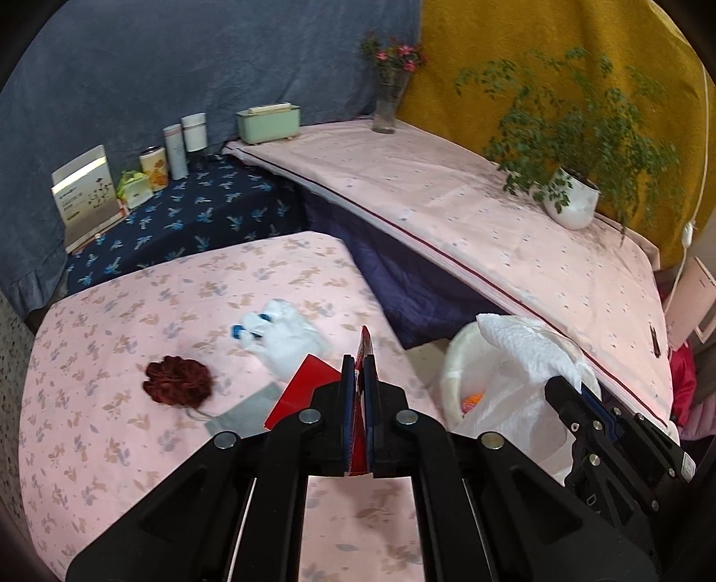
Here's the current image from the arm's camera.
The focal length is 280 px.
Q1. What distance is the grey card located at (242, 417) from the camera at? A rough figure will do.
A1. 0.25m

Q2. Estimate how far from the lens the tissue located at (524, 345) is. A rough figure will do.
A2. 0.16m

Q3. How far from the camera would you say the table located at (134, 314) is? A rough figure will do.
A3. 0.32m

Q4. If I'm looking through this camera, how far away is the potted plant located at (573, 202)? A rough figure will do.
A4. 0.51m

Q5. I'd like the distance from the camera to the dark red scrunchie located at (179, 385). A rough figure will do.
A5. 0.24m

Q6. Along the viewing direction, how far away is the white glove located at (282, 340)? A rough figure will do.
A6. 0.30m

